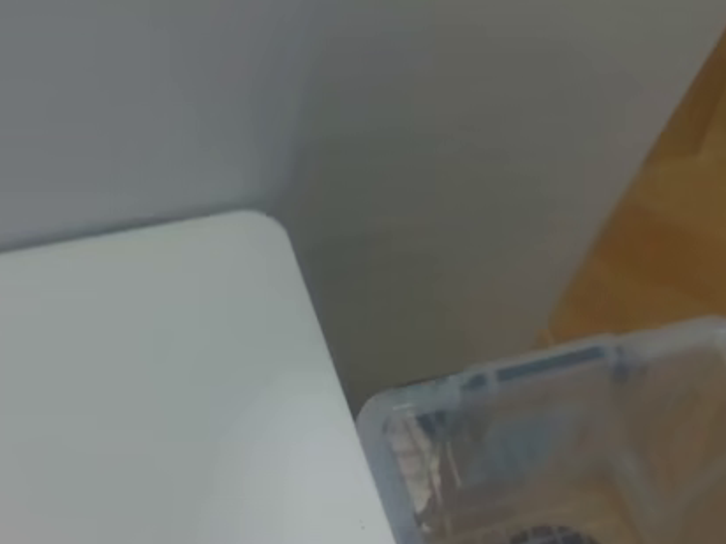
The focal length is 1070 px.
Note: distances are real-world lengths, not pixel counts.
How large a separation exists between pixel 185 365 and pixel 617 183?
43.4 centimetres

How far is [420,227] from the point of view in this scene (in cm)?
86.1

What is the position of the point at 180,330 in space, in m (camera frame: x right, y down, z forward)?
(-0.115, 0.037, 0.671)

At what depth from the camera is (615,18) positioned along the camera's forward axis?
0.702 metres

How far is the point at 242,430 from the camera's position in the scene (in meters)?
0.642

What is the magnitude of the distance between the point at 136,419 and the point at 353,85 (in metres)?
0.242

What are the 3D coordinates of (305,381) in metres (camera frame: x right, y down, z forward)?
(-0.036, 0.068, 0.668)

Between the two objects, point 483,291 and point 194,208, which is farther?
point 483,291

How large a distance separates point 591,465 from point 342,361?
0.878ft

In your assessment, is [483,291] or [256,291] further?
[483,291]

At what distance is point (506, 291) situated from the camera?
1044mm

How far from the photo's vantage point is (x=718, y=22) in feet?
2.474

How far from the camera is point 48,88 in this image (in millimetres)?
565

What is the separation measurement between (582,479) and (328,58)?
45.8 centimetres

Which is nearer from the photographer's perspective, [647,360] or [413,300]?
[647,360]

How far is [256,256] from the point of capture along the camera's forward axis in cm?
71.1

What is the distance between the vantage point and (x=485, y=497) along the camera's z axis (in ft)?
2.842

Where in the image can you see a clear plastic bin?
[605,513]
